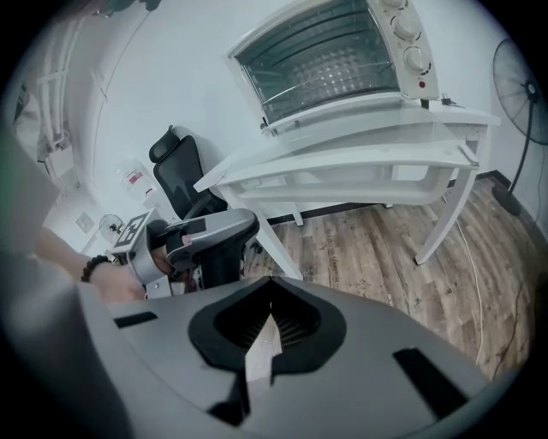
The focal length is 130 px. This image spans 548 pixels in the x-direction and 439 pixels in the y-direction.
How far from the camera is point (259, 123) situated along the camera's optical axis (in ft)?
1.026

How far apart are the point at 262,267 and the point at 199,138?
106.0cm

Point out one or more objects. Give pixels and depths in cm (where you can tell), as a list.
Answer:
- white toaster oven (330,57)
- standing fan (521,87)
- white desk (360,163)
- black office chair (176,168): 81.9 cm

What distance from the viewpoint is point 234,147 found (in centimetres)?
79.7

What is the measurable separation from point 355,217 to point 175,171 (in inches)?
56.21

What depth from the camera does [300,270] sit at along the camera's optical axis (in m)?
0.805

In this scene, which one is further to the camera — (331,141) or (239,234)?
(331,141)

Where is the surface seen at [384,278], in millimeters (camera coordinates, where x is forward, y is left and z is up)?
(529, -610, -346)

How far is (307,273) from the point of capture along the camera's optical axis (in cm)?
76.8

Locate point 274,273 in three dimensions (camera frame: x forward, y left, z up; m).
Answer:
(0.878, -0.018, -0.418)

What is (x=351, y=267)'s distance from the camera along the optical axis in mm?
664

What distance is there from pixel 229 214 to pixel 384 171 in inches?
40.62

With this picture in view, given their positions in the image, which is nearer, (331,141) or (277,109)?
(331,141)

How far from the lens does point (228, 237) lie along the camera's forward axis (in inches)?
5.36

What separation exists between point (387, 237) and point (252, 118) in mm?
1125

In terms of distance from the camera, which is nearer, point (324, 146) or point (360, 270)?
point (324, 146)

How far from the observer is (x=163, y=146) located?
737 millimetres

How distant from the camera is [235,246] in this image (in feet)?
0.480
